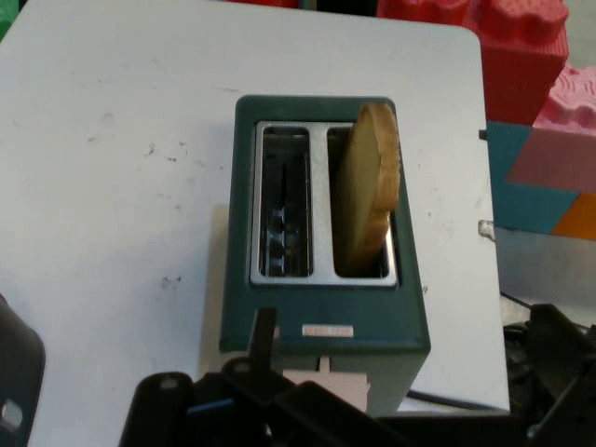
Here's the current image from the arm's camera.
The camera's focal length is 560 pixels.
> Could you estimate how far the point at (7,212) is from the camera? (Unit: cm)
56.5 cm
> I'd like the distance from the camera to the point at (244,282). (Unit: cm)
35.0 cm
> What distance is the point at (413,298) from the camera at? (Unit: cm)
34.9 cm
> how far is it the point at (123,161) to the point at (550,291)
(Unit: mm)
949 mm
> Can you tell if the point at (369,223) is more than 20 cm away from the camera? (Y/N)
Y
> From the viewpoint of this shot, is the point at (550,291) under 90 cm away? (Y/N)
N
